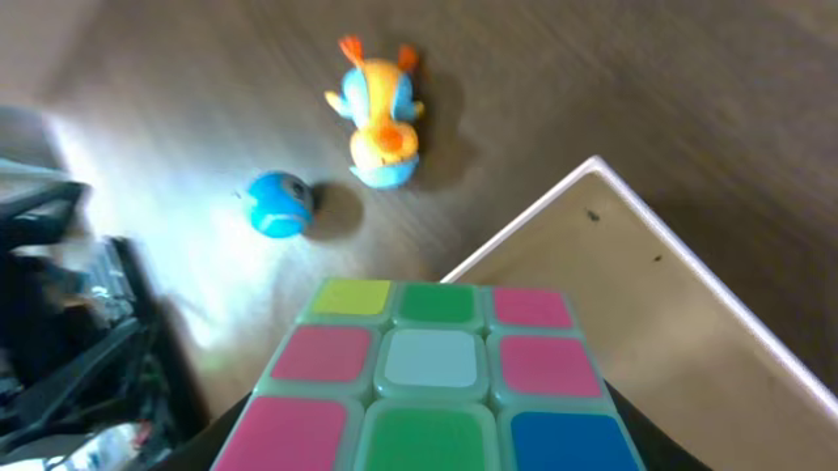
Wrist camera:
**Question:** Suppose the multicoloured plastic puzzle cube at (428, 377) and the small blue ball at (278, 198) were aligned directly in front of the lens, one behind the other. Which would hide the other, the small blue ball at (278, 198) or the multicoloured plastic puzzle cube at (428, 377)?
(A) the small blue ball (B) the multicoloured plastic puzzle cube
**Answer:** (B)

**Question:** If someone pokes the left side of the multicoloured plastic puzzle cube at (428, 377) from the camera's perspective, does it slide farther or closer with respect to the small blue ball at (278, 198)?
(A) closer (B) farther
**Answer:** (B)

**Question:** Would choosing the multicoloured plastic puzzle cube at (428, 377) be an error if the request was for whichever of the multicoloured plastic puzzle cube at (428, 377) and the small blue ball at (278, 198) is further right in the image?
(A) yes (B) no
**Answer:** (B)

